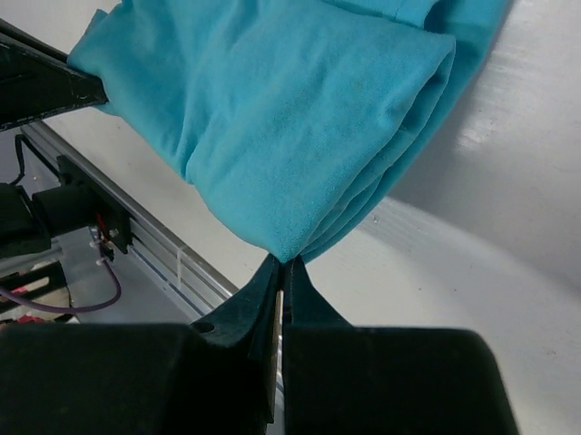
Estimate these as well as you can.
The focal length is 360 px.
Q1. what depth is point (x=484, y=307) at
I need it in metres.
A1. Point (x=484, y=307) sits about 0.173 meters away.

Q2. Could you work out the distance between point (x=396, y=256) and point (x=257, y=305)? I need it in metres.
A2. It comes to 0.126 meters.

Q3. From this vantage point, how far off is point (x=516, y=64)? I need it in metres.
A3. It's about 0.131 meters away.

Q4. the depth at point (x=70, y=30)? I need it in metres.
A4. Its depth is about 0.381 meters.

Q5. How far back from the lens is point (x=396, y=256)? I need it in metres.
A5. About 0.197 meters from the camera.

